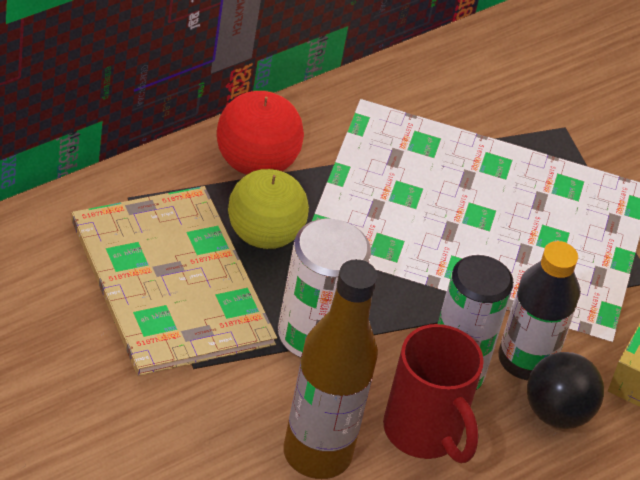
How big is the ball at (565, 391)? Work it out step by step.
Actual span ≈ 6.5 cm
Edges: (565, 352), (565, 428)
Span in the image = 428 - 352 = 76 px
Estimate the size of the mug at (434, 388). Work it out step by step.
Actual span ≈ 11.6 cm
Edges: (427, 458), (441, 325)
Span in the image = √((441 - 427)² + (458 - 325)²) = 134 px
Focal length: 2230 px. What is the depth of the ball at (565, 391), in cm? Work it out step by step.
Distance = focal length × actual span / span in the image = 2230 × 6.5 / 76 = 190.7 cm
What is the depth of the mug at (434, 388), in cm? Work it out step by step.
Distance = focal length × actual span / span in the image = 2230 × 11.6 / 134 = 193.0 cm
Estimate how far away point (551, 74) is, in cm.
225.9
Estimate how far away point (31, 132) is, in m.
2.44
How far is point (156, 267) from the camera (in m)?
2.00
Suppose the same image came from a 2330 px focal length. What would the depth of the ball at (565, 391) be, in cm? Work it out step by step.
Distance = focal length × actual span / span in the image = 2330 × 6.5 / 76 = 199.3 cm
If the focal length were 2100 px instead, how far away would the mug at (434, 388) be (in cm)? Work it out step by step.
Distance = focal length × actual span / span in the image = 2100 × 11.6 / 134 = 181.8 cm
